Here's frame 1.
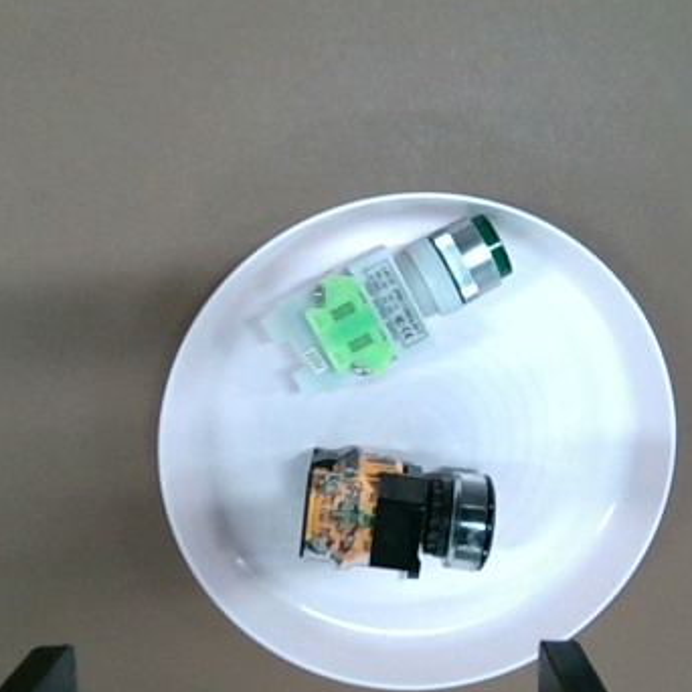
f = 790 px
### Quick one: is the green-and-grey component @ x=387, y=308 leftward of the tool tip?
no

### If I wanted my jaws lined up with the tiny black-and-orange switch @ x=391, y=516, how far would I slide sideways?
Estimate: 2.3 cm to the right.

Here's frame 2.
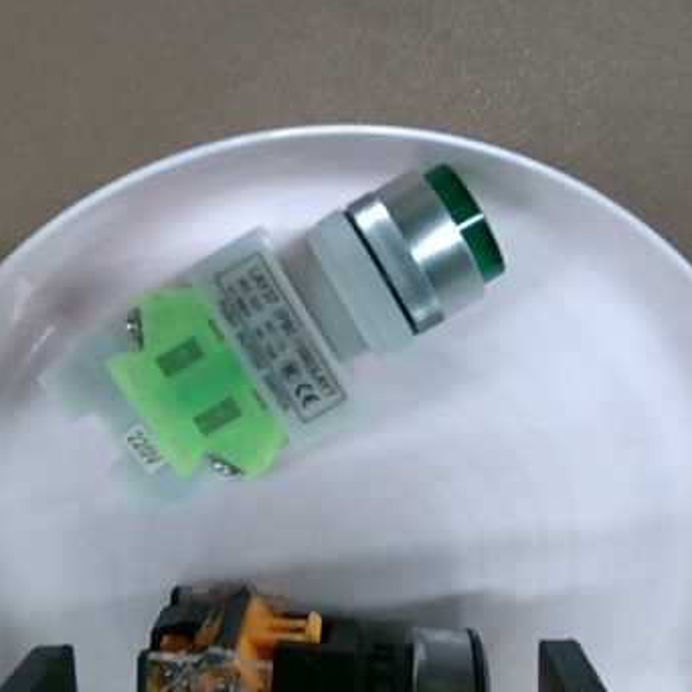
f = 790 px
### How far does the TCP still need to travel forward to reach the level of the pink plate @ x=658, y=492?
0.8 cm.

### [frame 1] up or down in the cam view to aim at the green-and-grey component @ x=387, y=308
Camera frame says up.

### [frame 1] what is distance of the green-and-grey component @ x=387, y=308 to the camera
Estimated at 25.7 cm.

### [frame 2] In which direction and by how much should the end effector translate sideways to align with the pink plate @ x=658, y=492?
Close to 7.6 cm to the right.

